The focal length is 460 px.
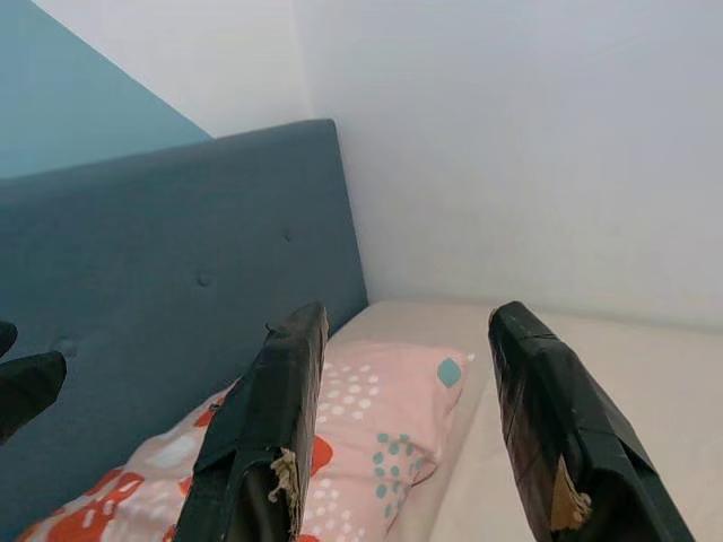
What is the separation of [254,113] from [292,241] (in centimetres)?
28.0

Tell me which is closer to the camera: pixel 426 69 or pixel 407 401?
pixel 407 401

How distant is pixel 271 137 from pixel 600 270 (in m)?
0.654

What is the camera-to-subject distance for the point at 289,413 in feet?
0.220

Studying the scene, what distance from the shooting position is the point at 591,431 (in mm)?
64

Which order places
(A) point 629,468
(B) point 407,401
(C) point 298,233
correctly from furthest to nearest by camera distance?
1. (C) point 298,233
2. (B) point 407,401
3. (A) point 629,468

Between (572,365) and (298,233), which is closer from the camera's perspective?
(572,365)

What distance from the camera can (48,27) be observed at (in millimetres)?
628

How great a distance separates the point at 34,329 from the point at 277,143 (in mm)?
498

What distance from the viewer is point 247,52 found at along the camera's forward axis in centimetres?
91.3

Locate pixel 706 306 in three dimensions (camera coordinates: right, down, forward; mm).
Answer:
(586, 67, 768)

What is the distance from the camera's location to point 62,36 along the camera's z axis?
25.35 inches

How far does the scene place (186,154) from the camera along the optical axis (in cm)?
72.3

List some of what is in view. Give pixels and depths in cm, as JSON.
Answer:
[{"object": "pillow", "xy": [384, 419], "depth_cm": 56.2}]

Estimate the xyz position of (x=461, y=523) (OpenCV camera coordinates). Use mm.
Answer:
(121, 308, 545)

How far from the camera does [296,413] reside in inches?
2.66

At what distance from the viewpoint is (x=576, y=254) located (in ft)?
2.765

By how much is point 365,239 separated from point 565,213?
1.469ft
